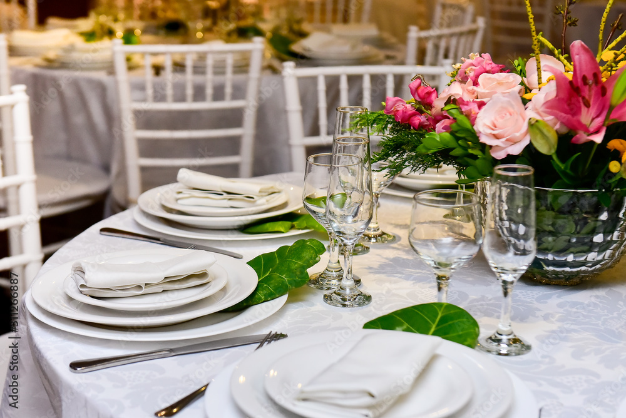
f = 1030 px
the stack of white plates at [150, 308] camera depth: 118 centimeters
deeper object, the wine glass at [509, 246] vs the surface at [583, 278]: The surface at [583, 278]
greater camera distance (the white chiavari chair at [188, 101], the silver knife at [163, 353]): The white chiavari chair
the white dinner plate at [161, 331] to the surface at [288, 266] dist: 20 centimeters
the white chiavari chair at [188, 101] to the silver knife at [163, 353] straight line: 154 centimeters
the stack of white plates at [150, 308]–the wine glass at [509, 246] distance: 41 centimeters
